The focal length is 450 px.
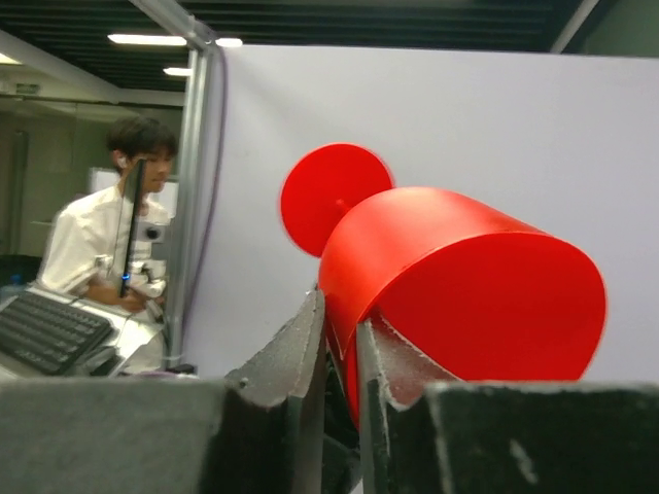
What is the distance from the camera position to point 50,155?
456.0 centimetres

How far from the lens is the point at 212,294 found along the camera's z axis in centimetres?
80.2

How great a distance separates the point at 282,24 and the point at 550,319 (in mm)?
2991

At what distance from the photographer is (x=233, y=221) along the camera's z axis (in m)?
0.79

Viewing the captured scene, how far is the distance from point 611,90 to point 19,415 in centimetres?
78.4

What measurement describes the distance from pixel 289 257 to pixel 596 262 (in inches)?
19.00

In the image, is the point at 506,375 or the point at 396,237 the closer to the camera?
the point at 396,237

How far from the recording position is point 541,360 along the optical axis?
152mm

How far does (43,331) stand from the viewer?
2.631 ft

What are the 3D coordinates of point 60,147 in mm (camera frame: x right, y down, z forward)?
(-2694, -997, 4540)

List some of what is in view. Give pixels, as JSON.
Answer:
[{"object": "wine glass", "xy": [466, 278]}]

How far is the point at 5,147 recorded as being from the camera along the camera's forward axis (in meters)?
4.64

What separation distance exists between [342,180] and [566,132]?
1.771ft

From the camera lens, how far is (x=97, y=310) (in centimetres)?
84.2

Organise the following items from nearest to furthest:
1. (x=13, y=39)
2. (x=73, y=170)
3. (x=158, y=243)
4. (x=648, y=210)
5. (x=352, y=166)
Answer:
(x=352, y=166) → (x=648, y=210) → (x=158, y=243) → (x=13, y=39) → (x=73, y=170)

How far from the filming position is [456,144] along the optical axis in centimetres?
69.3

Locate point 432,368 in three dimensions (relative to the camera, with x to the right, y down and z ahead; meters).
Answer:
(0.020, 0.023, 0.083)

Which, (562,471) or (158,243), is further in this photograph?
(158,243)
